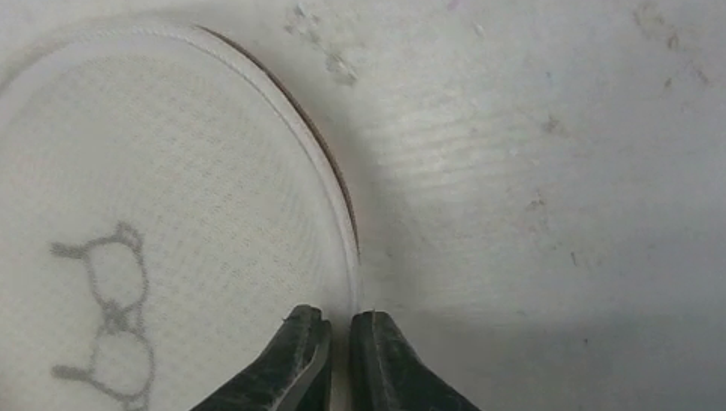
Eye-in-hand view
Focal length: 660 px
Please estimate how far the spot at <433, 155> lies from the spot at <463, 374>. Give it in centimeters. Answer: 6.0
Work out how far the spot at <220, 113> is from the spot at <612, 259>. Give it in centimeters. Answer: 11.1
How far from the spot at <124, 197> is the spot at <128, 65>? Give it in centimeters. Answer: 3.8
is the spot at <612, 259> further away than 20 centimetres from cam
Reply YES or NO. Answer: NO.
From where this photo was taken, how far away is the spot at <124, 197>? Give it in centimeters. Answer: 19.0
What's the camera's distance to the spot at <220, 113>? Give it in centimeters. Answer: 18.1
